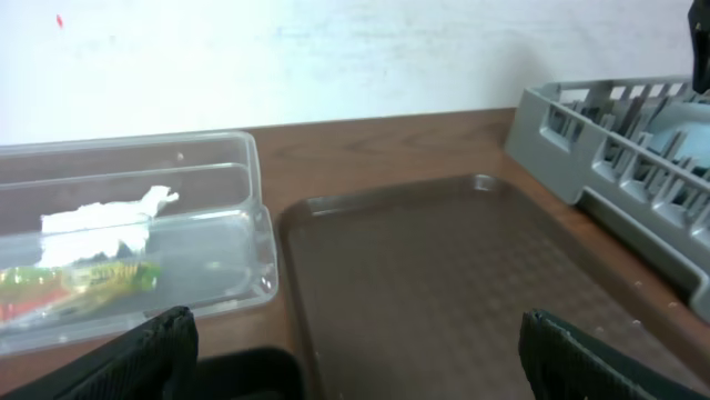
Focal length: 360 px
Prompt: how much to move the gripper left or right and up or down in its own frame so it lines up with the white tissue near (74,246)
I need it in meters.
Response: Left 0.268 m / down 0.115 m

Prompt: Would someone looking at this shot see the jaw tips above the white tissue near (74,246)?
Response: No

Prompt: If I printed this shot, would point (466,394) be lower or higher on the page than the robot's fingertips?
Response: Lower

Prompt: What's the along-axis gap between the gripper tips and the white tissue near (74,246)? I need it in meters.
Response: About 0.213 m

